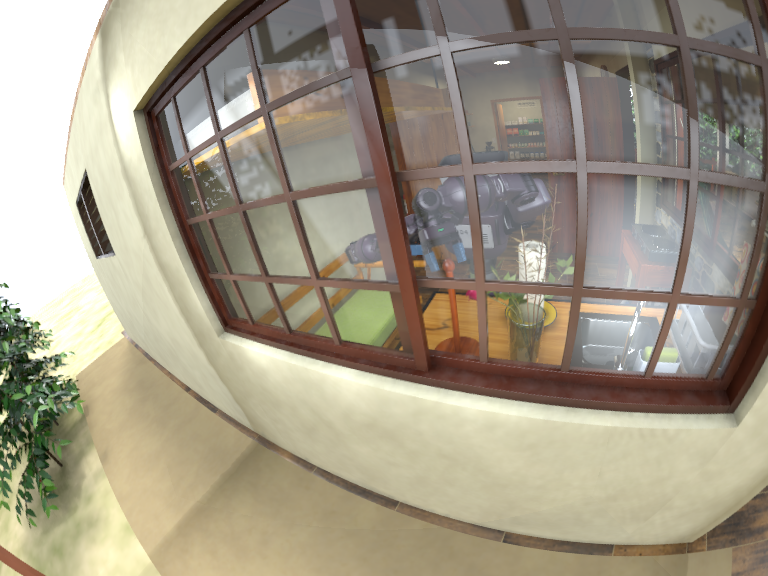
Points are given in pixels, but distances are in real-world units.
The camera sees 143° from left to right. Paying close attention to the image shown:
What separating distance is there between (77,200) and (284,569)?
4.15m

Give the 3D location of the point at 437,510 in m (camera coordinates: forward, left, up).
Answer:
(1.206, -0.259, -1.079)

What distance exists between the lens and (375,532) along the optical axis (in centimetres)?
120.4

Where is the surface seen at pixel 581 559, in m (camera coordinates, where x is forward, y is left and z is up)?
(0.786, -0.889, -1.222)

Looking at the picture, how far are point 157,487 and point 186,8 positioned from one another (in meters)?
2.70

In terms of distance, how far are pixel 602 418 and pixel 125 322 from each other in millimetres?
5097

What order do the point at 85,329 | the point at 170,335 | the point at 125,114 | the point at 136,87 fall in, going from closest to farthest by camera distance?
the point at 136,87 < the point at 125,114 < the point at 170,335 < the point at 85,329

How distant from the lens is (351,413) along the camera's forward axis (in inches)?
39.54

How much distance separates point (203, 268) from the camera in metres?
1.15

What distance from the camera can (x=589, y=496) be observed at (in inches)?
26.63

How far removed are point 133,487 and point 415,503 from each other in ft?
7.11

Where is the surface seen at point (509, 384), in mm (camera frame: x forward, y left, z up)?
(696, -312, -240)

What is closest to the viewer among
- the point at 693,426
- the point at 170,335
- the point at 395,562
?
the point at 693,426

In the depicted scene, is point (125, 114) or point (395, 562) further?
point (395, 562)

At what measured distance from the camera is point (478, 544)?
103.7 centimetres

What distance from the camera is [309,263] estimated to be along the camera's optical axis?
2.659 feet

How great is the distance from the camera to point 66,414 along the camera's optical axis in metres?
2.34

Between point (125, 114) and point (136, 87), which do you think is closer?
point (136, 87)

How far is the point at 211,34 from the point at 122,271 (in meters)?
2.29

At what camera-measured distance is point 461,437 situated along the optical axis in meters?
0.79

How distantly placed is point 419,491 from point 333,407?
0.59 m

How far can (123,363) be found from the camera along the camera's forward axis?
10.411 feet
